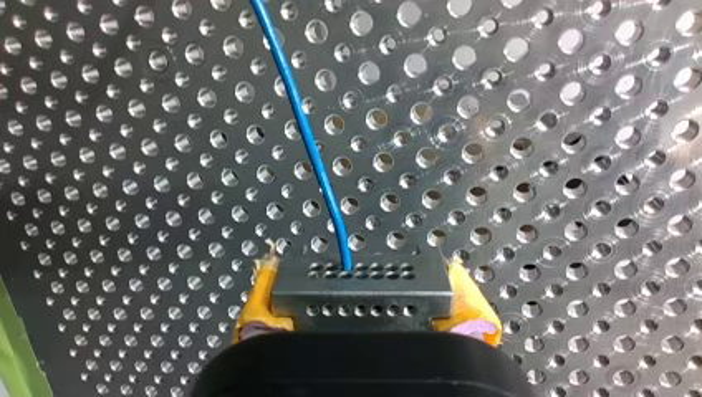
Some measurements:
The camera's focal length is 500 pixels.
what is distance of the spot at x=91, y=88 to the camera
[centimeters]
about 25 centimeters
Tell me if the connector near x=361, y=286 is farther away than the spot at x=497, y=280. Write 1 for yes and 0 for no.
0
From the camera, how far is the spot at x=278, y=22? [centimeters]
about 22 centimeters
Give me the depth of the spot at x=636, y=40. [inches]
about 7 inches
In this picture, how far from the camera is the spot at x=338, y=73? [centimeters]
about 22 centimeters
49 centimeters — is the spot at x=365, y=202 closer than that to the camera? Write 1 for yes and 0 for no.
1
